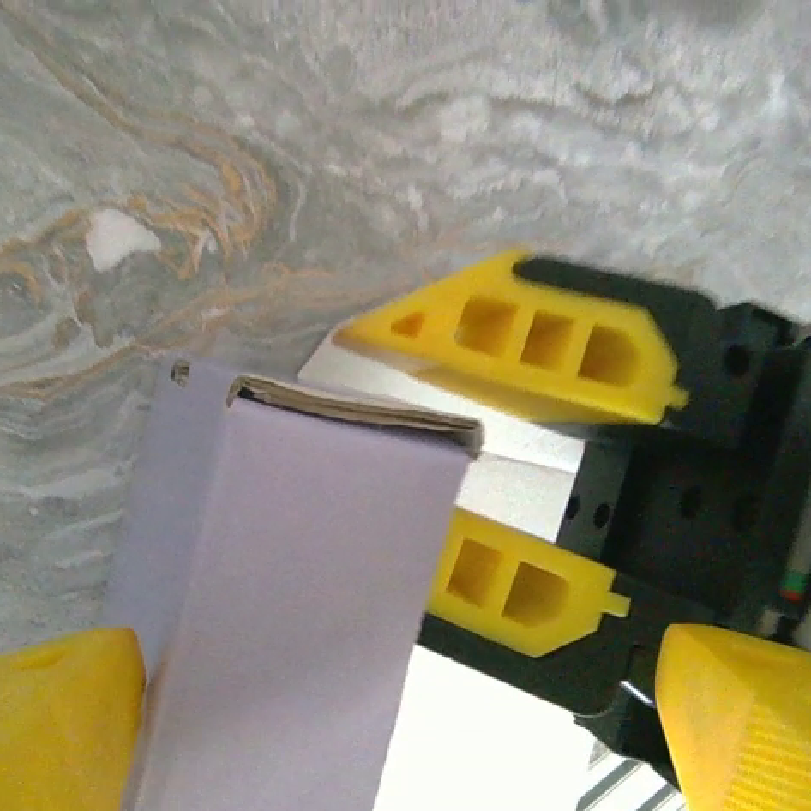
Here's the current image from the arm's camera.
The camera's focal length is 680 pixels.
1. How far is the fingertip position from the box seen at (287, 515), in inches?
around 1.0 in
